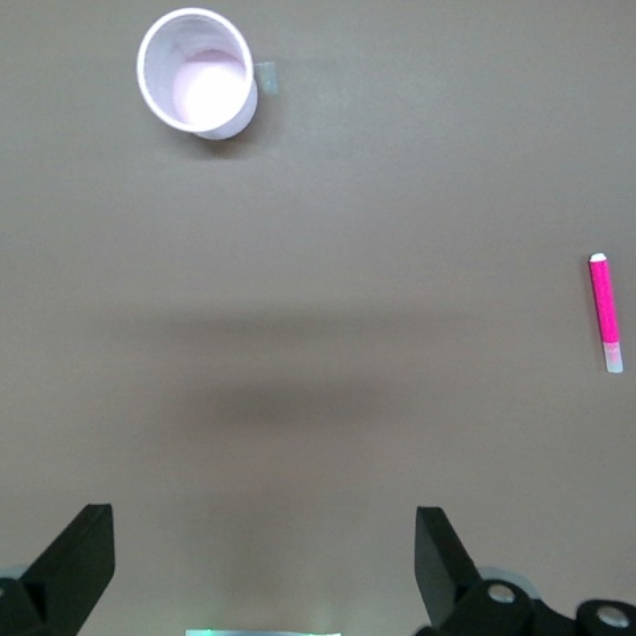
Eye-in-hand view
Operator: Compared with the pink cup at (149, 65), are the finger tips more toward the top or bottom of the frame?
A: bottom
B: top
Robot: A
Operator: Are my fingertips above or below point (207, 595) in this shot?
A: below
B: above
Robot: B
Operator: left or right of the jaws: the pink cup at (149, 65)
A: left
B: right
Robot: A
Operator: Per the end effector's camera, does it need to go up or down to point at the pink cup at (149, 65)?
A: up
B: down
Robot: A
